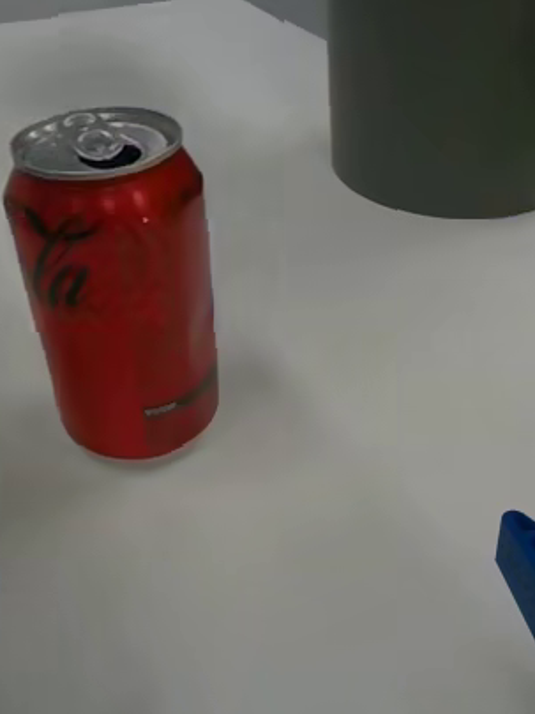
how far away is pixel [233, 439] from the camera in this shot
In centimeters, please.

29.2 cm

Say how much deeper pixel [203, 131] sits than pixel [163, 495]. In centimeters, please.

28.0 cm

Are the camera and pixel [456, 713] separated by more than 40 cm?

no

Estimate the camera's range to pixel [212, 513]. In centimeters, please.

26.2 cm

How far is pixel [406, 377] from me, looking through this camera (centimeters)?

32.2 cm

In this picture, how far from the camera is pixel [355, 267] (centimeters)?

39.3 cm

